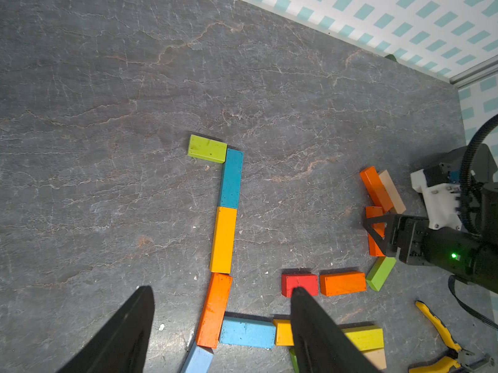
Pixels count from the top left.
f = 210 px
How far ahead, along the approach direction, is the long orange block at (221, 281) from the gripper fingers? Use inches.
5.7 inches.
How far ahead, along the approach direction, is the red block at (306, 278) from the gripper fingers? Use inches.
6.9 inches.
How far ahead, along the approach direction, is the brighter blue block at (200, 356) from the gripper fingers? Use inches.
3.4 inches.
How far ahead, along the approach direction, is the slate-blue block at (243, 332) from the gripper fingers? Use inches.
4.5 inches.
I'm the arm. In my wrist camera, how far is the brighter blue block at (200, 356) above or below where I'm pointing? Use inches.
Looks like 9.3 inches down.
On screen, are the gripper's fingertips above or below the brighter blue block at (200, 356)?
In the photo, the gripper's fingertips are above the brighter blue block at (200, 356).
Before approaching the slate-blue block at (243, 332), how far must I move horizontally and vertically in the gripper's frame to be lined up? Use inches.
You'd move 1.3 inches to the right and 9.0 inches down.
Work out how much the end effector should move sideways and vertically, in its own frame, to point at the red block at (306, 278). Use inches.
The in-plane displacement from the gripper axis to the red block at (306, 278) amounts to 5.5 inches to the right and 8.0 inches down.
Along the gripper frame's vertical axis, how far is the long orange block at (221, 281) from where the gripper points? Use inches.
You'd move 6.7 inches down.
